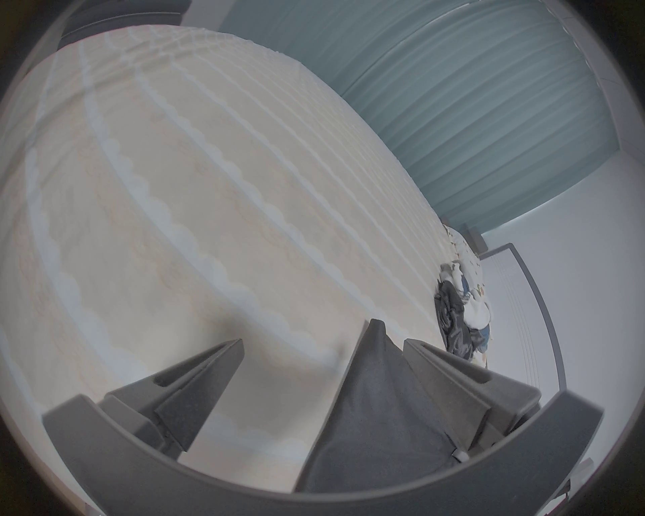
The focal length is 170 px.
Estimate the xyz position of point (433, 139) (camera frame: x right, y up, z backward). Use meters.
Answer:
(0.840, 0.892, -1.008)

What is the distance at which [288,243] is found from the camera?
15.4 centimetres

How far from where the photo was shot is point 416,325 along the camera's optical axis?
0.831ft

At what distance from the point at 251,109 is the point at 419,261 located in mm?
447

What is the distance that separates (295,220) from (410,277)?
24.6 cm

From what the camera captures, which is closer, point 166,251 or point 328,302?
point 166,251

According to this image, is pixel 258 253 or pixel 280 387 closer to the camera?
pixel 280 387

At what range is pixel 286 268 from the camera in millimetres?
143

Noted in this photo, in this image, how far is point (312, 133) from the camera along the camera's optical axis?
0.285 meters

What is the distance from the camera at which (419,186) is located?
1.287 m

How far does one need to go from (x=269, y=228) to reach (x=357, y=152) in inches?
15.61

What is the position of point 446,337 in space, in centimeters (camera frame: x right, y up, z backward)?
(28.4, -18.1, -32.3)

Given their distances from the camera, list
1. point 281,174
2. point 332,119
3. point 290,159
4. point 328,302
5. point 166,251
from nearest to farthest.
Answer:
point 166,251 < point 328,302 < point 281,174 < point 290,159 < point 332,119

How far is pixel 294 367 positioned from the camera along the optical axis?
112mm

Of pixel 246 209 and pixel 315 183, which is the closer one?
pixel 246 209

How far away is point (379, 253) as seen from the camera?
0.260 meters

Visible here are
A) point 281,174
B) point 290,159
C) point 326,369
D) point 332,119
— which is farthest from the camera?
point 332,119

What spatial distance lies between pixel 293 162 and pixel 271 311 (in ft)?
0.604

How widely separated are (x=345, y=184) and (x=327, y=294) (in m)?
0.200

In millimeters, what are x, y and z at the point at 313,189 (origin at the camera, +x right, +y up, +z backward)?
(-10, 87, -212)

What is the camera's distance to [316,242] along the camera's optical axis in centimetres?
17.8

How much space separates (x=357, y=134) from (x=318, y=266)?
23.62 inches

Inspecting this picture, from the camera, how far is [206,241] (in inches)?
4.21
